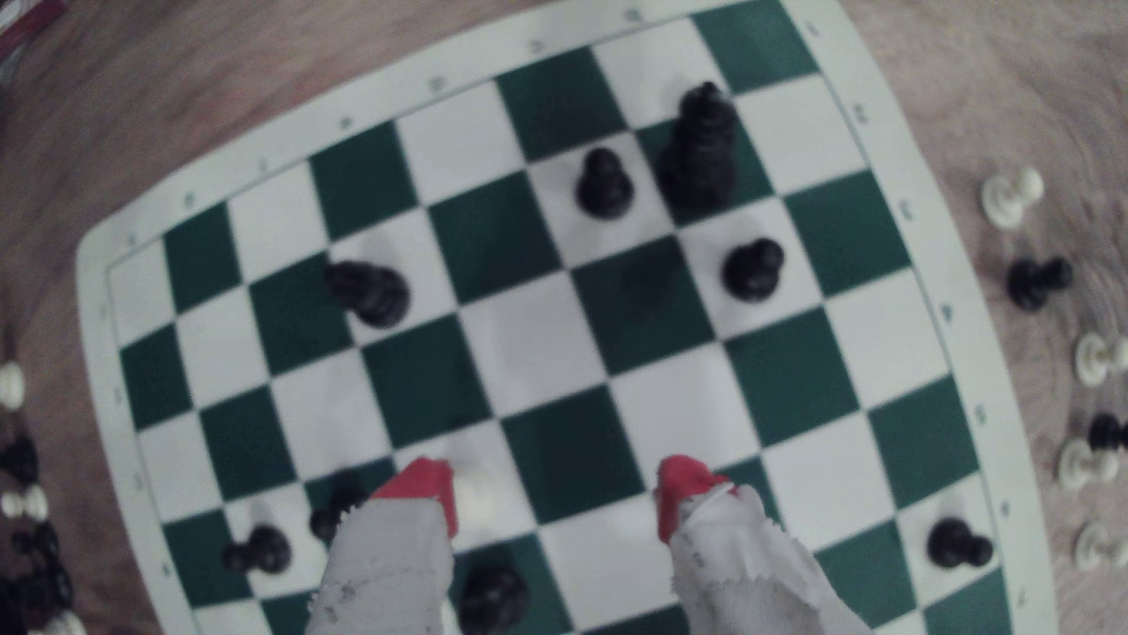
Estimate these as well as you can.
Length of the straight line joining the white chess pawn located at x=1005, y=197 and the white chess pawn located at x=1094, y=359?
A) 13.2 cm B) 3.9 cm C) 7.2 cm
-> C
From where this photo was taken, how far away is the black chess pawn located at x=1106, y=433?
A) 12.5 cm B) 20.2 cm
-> B
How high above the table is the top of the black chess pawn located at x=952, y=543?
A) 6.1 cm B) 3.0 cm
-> B
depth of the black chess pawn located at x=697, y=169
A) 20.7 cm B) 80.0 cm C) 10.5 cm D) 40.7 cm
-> A
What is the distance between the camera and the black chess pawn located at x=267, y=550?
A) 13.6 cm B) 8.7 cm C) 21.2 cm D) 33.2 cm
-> C
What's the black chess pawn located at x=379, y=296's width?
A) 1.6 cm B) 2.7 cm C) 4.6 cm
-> A
